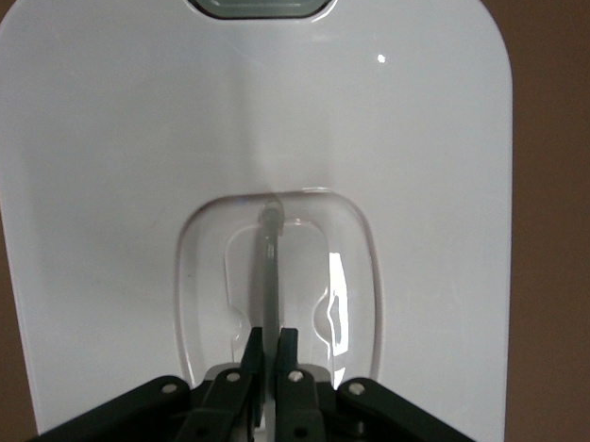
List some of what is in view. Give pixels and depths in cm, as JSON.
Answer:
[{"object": "thin grey handle", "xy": [271, 268], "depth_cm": 16.4}]

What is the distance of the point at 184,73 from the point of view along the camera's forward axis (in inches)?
6.05

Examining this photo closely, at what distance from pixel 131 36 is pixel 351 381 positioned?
0.156 m

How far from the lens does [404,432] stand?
91 millimetres

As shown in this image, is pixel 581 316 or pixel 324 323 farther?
pixel 581 316

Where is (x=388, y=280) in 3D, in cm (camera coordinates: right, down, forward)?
(4.5, 2.9, 17.5)

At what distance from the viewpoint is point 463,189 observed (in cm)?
17.3

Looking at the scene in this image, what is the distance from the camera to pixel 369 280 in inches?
6.82

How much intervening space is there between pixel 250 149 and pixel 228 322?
0.081m

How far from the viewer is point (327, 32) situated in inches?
6.16

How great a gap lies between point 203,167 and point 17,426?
15.0 cm

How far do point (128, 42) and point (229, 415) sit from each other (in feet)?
0.477

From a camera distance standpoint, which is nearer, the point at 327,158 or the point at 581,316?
the point at 327,158

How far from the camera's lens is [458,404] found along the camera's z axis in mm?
187

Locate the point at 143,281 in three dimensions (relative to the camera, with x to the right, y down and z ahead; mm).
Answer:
(-68, 27, 165)

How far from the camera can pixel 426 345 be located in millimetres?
182

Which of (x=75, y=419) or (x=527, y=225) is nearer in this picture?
(x=75, y=419)

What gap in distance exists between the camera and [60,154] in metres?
0.154
